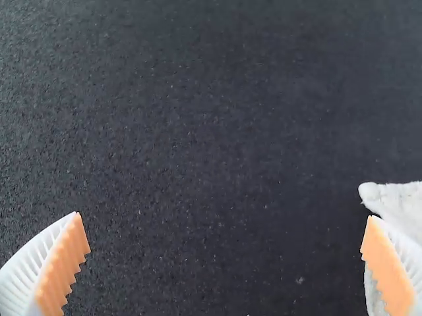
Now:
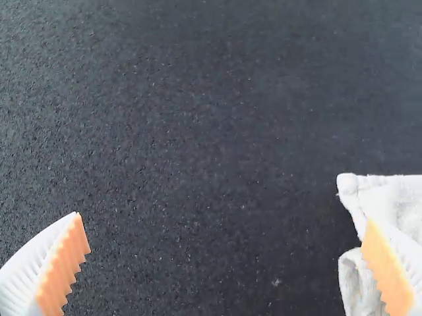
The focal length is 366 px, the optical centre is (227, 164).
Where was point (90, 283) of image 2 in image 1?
[114, 286]
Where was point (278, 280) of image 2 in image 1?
[302, 278]
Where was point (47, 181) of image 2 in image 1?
[67, 184]
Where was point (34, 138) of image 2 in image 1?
[51, 141]
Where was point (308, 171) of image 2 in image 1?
[327, 171]
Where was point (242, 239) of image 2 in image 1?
[266, 239]
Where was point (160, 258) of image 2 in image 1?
[185, 259]
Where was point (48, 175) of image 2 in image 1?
[67, 178]
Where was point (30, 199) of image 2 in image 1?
[48, 203]
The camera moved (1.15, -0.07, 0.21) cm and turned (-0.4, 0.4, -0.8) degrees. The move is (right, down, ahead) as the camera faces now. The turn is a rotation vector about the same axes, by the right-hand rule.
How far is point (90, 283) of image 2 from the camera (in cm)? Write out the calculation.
Match in image 1: (114, 286)
Lens distortion: too large to triangulate
Depth ~ 17.4 cm
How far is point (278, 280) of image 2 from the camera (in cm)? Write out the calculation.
Match in image 1: (302, 278)
Lens distortion: too large to triangulate
Depth ~ 18.9 cm
